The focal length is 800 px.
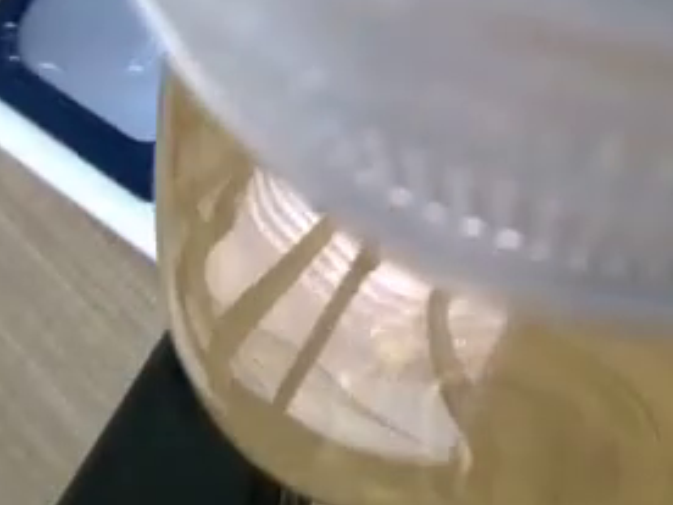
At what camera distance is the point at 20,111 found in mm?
225

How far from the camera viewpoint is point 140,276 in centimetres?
26.8

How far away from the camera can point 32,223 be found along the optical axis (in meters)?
0.288

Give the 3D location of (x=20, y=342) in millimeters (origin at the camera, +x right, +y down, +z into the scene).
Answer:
(-100, 28, 281)

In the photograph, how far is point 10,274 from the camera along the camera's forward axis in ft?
0.942

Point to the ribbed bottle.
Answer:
(591, 403)

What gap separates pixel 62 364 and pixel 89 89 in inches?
3.88

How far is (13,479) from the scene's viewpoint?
0.893 feet

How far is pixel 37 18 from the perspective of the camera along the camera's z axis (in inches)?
8.93

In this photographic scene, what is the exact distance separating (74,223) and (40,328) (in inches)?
1.38

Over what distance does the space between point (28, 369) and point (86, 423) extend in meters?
0.029

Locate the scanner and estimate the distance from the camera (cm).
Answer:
(52, 62), 22.3 cm

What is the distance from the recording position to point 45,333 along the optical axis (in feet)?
0.911

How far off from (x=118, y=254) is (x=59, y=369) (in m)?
0.040

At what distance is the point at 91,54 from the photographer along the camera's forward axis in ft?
0.714

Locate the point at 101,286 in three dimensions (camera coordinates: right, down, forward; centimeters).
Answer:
(-7.3, 1.0, 27.3)
